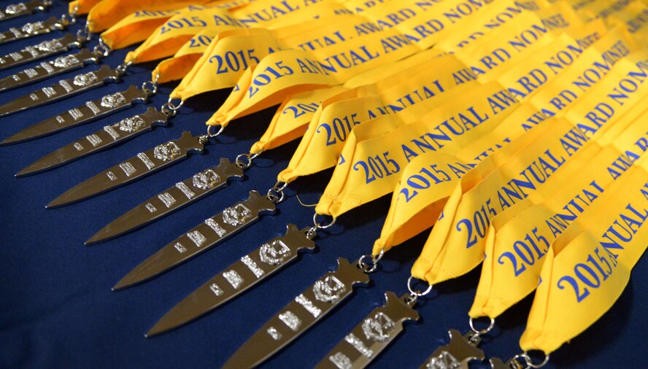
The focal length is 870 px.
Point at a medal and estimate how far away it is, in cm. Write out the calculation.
Pixel: (236, 278)
Opposite edges: (147, 335), (309, 233)
Span in the image = √((309 − 147)² + (335 − 233)²) = 191 px
Actual span ≈ 9.2 cm
Distance from the camera = focal length × actual span ÷ span in the image = 870 × 9.2 ÷ 191 = 41.9 cm
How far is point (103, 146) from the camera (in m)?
0.469
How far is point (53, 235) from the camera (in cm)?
42.2
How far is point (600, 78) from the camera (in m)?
0.560
